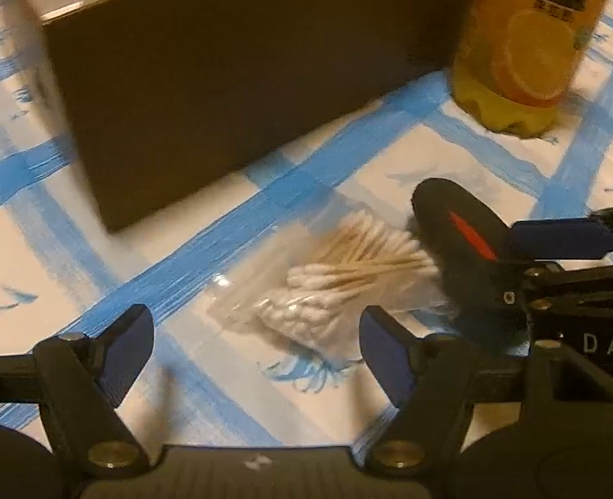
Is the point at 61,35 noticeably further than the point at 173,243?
No

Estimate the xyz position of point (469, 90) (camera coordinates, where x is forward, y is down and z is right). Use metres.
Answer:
(0.299, -0.102, 0.110)

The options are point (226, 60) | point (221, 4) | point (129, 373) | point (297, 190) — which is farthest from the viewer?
point (297, 190)

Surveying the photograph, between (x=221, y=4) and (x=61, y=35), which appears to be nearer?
(x=61, y=35)

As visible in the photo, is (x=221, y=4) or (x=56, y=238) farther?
(x=56, y=238)

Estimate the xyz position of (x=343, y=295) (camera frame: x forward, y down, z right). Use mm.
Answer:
(195, 18, 15)

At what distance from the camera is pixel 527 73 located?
0.863ft

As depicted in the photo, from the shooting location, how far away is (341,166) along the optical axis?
0.266 metres

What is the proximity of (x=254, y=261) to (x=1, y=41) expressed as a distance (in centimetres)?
28.6

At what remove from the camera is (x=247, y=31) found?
0.619ft

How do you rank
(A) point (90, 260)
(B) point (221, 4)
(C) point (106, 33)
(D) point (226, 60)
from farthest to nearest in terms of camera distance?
(A) point (90, 260), (D) point (226, 60), (B) point (221, 4), (C) point (106, 33)

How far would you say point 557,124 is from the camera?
1.017 ft

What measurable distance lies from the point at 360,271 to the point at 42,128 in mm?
207

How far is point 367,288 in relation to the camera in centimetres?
20.0

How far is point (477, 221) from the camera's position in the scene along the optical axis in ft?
0.705

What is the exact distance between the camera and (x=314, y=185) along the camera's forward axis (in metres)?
0.257

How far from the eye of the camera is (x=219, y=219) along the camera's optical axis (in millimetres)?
239

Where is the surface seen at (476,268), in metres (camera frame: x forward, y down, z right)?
(0.188, 0.009, 0.068)

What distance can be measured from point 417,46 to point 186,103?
0.168m

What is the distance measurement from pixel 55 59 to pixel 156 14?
0.130 feet

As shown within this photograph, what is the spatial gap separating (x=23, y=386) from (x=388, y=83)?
0.275 m

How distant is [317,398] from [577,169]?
0.744 ft

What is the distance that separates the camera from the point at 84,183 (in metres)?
0.208
